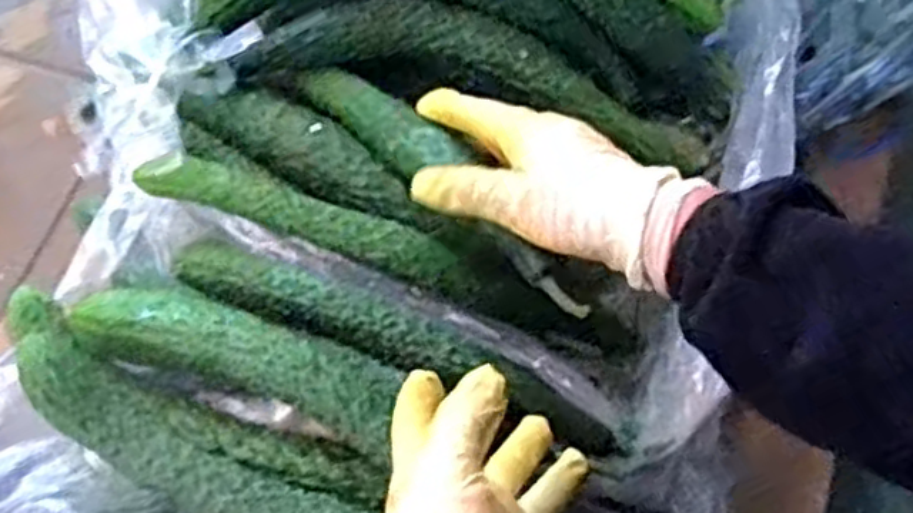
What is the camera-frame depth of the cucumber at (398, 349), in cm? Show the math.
Opposite edges: (179, 254), (615, 435)
Actual size parallel to the image plane ≈ 26.7 cm
Size in the image = √((615 − 179)² + (435 − 254)²) = 472 px
Focal length ≈ 930 px
Distance from the camera = focal length × actual size / size in the image = 930 × 26.7 / 472 = 52.6 cm
